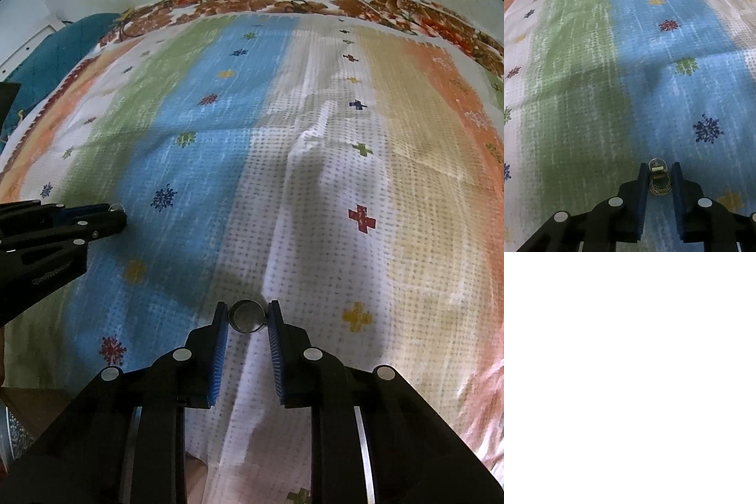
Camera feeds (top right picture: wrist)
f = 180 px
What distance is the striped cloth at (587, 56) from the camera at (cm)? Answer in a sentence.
It's about 16.3 centimetres away.

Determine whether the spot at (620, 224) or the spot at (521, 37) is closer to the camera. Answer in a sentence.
That's the spot at (620, 224).

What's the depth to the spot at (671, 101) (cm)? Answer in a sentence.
The camera is 13.5 centimetres from the spot at (671, 101).

